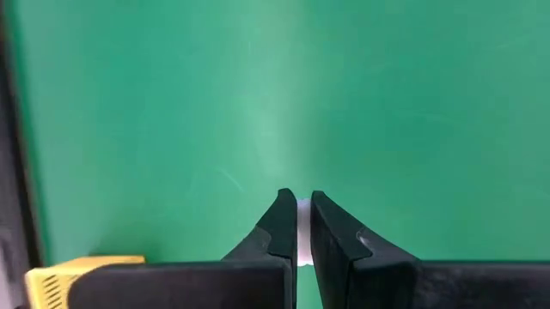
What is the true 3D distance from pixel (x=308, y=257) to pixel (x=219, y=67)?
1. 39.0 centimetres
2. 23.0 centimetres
2.
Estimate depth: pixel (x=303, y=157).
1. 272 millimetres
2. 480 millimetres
1.
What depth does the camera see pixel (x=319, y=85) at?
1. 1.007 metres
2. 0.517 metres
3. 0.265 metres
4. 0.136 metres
3.
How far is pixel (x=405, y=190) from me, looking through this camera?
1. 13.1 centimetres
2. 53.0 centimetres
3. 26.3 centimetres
3.
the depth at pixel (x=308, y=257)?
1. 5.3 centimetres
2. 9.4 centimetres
2.
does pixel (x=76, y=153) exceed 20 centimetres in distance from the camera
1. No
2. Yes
2.
